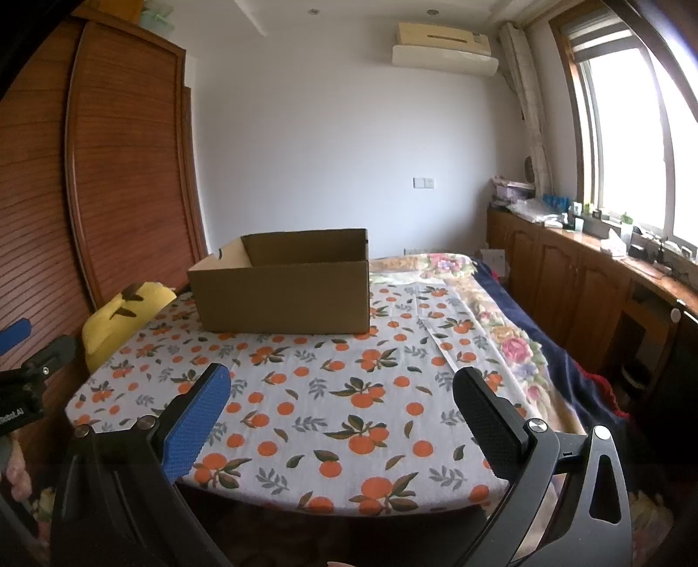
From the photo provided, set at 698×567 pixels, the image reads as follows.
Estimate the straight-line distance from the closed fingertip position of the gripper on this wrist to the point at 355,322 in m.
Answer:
0.29

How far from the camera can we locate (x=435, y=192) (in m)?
2.03

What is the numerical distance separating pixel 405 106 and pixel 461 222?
3.584 feet

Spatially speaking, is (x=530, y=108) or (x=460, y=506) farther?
(x=530, y=108)

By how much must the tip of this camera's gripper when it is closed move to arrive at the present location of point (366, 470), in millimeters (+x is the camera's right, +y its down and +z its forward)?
(22, 134, 82)

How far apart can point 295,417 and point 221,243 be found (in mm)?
2376

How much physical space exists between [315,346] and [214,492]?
10.34 inches

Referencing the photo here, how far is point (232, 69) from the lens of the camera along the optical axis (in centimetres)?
164.2

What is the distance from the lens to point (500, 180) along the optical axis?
181.0 centimetres

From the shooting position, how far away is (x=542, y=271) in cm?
134.4

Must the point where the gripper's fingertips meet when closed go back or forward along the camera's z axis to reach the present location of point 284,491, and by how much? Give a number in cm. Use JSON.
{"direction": "forward", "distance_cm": 6.0}

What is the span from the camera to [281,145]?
6.401ft

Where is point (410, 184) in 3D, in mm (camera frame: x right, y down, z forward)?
(560, -849, 2023)

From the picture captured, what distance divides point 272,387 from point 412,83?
7.676ft

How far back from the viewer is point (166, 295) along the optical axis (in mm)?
715

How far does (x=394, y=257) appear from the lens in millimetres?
1484

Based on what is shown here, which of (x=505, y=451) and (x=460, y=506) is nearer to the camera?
(x=505, y=451)

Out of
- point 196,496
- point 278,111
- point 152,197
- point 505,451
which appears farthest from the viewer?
point 278,111

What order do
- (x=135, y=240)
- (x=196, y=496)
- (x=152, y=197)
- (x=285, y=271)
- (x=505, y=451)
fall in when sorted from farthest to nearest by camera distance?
(x=152, y=197)
(x=135, y=240)
(x=285, y=271)
(x=196, y=496)
(x=505, y=451)

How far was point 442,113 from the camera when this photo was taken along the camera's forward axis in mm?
1747

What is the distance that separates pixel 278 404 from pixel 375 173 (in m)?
2.05

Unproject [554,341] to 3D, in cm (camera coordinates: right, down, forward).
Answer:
(127.2, 31.4, 121.4)

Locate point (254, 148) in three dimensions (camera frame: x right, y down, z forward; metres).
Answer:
(-0.736, -1.189, 1.961)

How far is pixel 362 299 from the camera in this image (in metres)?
0.40

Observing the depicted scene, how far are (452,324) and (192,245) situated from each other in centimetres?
131.2

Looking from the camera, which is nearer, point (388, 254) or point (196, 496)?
point (196, 496)

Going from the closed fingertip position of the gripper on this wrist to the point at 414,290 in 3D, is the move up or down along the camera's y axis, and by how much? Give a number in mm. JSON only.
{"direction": "up", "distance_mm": 33}
